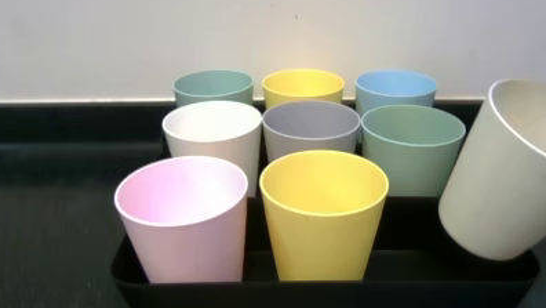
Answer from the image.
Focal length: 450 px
Question: The yellow cup at pixel [323, 185] less wide than 3.7 centimetres?
Answer: No

Question: open gripper how much for the pink cup at pixel [179, 199]? (in centimeters) Roughly is fine. Just the number.
Answer: 7

Question: Distance, the pink cup at pixel [179, 199] to the black tray at pixel [430, 286]? (in centimeters) Roughly is fine. Just the number.
Answer: 16

